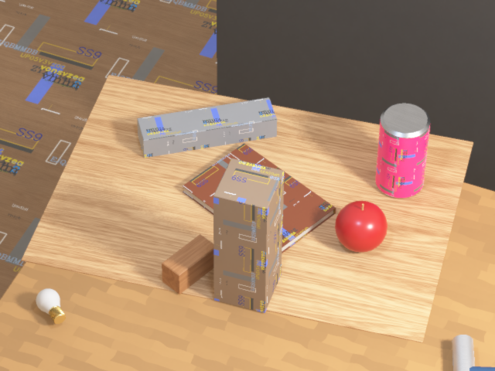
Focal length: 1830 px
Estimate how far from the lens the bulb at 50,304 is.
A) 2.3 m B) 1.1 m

A

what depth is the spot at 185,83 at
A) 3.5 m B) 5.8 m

A

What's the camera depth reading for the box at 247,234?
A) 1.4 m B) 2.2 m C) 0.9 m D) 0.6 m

B

